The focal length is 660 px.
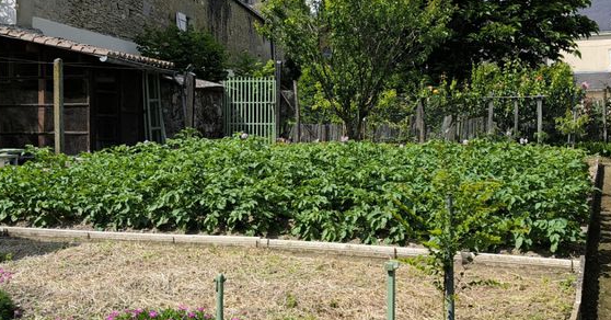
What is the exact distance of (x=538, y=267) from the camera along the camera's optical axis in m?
5.86

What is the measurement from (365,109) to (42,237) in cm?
756

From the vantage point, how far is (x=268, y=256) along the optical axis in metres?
6.44

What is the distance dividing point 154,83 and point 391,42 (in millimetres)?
6320

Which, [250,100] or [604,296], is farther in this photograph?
[250,100]

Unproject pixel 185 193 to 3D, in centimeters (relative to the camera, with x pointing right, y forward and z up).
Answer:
(-133, 747, -37)

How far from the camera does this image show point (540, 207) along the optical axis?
6.26m

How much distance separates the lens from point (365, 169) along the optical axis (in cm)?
742

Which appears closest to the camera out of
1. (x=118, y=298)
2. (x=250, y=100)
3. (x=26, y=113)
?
(x=118, y=298)

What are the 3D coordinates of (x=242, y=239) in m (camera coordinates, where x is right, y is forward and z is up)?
(-0.64, 6.89, -0.81)

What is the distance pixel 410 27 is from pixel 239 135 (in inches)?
163

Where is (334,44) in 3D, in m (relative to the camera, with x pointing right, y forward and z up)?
(0.58, 13.18, 2.31)

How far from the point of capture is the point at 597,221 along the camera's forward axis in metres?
8.26

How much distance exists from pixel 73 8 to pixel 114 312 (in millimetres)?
13511

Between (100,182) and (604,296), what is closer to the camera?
(604,296)

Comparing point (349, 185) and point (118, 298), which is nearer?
point (118, 298)

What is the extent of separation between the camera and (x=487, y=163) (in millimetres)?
7852

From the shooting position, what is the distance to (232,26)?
29.5 metres

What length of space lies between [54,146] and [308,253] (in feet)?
29.3

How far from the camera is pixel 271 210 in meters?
7.13

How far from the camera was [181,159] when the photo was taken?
849 cm

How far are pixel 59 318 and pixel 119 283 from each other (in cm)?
91

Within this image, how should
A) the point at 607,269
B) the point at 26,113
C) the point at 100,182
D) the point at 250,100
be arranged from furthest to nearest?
the point at 250,100 → the point at 26,113 → the point at 100,182 → the point at 607,269
